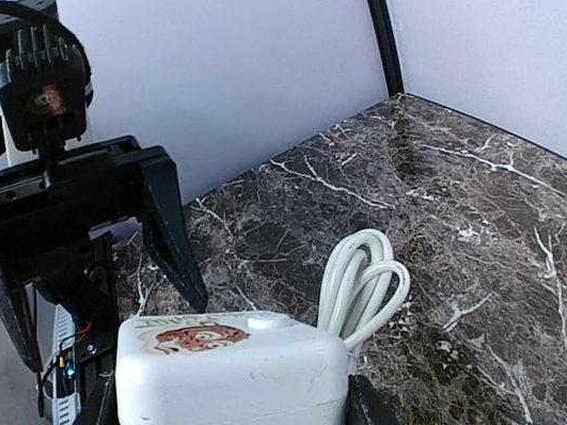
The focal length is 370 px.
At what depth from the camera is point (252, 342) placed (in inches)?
3.29

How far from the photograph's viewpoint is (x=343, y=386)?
0.270 feet

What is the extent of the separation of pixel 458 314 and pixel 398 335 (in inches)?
2.74

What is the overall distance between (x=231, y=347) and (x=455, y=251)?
40.3 cm

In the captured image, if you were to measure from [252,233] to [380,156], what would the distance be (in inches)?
10.07

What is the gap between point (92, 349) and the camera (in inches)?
17.12

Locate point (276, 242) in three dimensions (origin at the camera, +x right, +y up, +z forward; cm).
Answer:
(-1.1, -4.4, 52.4)

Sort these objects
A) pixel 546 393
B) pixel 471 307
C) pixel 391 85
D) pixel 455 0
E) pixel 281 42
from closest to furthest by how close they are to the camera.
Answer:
pixel 546 393
pixel 471 307
pixel 455 0
pixel 281 42
pixel 391 85

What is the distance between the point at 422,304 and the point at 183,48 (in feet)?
1.798

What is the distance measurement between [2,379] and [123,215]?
1.725 ft

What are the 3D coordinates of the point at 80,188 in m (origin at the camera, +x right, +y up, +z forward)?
(-0.105, 0.013, 0.169)

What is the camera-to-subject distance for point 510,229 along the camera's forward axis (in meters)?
0.409

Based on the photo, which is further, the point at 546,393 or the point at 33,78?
the point at 546,393

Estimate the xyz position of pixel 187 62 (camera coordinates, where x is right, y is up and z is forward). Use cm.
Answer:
(-16.7, 26.8, 59.8)

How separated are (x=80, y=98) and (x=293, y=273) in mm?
374

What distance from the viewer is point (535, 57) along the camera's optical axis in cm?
45.3

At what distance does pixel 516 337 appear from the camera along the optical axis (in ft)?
1.004

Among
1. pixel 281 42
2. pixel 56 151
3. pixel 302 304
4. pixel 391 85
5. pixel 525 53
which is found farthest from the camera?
pixel 391 85

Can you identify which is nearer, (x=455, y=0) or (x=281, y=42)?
(x=455, y=0)

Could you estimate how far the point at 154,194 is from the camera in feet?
0.571

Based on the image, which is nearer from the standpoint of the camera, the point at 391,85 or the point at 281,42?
the point at 281,42

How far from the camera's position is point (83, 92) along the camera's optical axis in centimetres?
13.0

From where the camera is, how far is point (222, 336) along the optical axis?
0.286 ft
